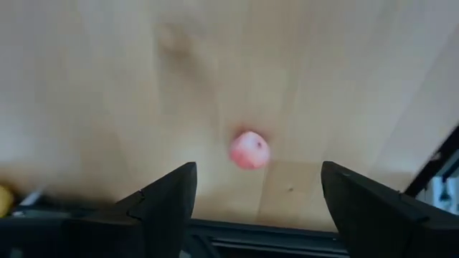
end effector approach distance the small pink round fruit:
10 cm.
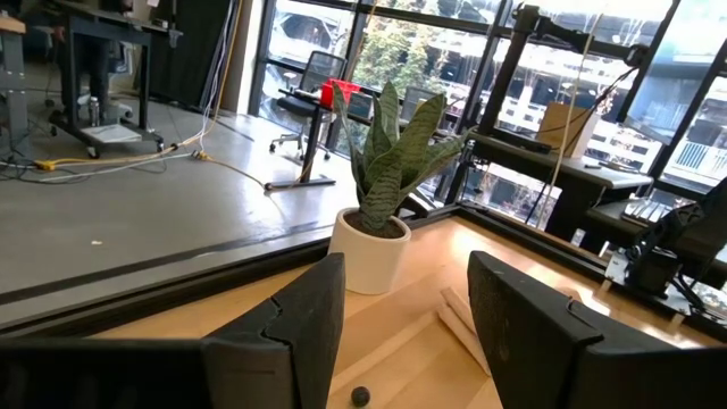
end effector approach distance the potted plant:
30 cm.
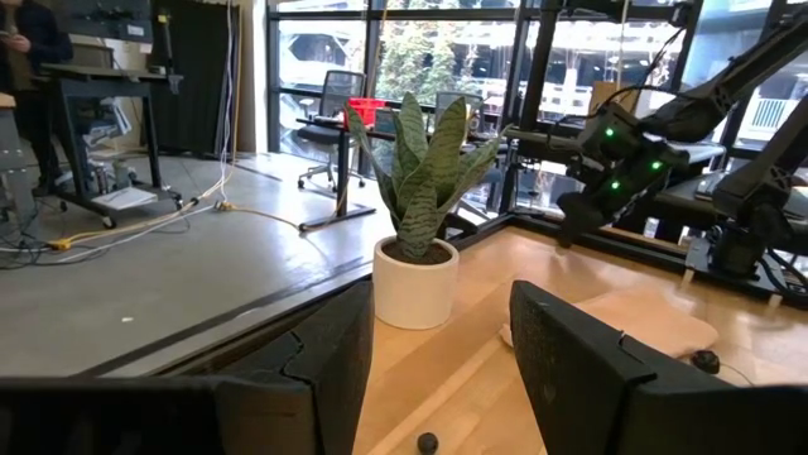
end effector approach distance the potted plant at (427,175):
30 cm.
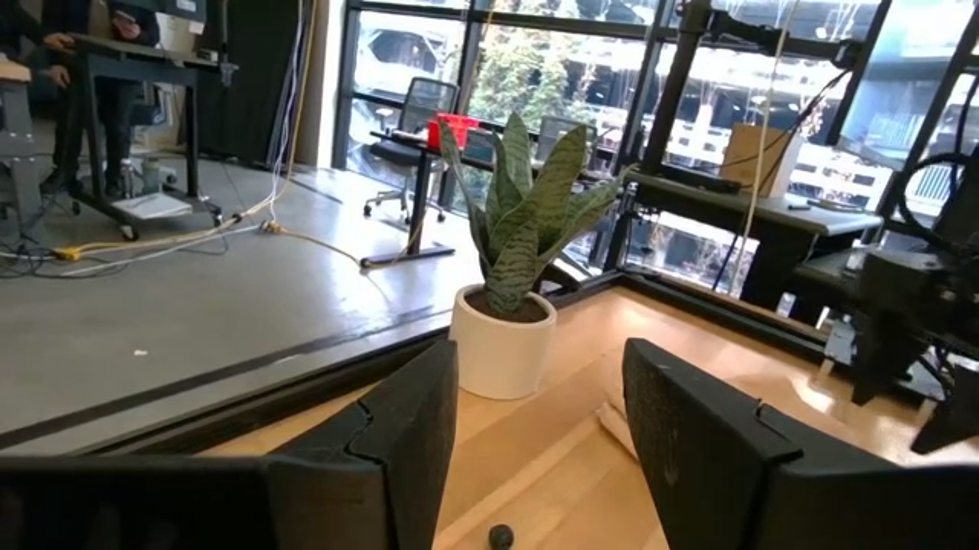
end effector approach distance the potted plant:
31 cm.
